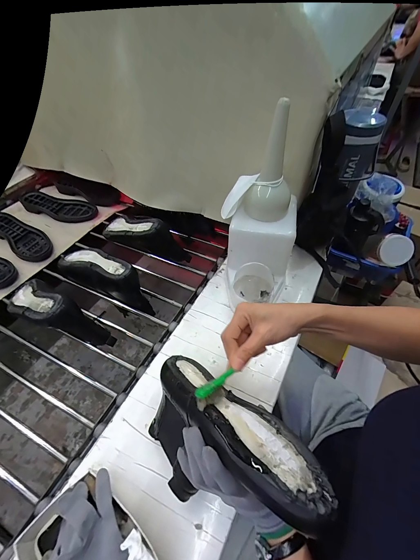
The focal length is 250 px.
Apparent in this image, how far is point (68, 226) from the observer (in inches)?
32.35

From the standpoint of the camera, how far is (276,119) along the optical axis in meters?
0.43

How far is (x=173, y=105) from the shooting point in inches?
21.29

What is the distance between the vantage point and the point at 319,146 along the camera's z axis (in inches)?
21.21

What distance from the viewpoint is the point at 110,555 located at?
0.30 m

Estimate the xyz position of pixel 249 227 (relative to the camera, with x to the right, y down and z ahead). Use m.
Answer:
(0.078, -0.103, 0.500)

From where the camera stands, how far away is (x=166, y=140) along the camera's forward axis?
0.62 m

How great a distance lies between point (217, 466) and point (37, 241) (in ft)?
2.61

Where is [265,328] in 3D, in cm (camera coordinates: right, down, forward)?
(7.0, 6.0, 31.6)

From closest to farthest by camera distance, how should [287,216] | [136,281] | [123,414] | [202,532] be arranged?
1. [202,532]
2. [123,414]
3. [287,216]
4. [136,281]

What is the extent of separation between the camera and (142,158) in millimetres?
705

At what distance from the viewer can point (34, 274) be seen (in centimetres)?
70.0

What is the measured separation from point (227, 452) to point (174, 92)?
62.9cm

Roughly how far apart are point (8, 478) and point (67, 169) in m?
0.87

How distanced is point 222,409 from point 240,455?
0.06m

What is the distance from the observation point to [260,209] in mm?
519

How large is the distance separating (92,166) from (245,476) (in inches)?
35.85

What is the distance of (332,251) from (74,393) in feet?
2.88

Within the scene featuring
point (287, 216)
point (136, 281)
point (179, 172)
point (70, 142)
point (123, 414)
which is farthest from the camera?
point (70, 142)

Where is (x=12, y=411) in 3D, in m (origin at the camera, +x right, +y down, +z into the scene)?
(-0.482, 0.321, 0.619)

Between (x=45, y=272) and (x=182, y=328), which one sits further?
(x=45, y=272)

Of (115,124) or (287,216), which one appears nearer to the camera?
(287,216)
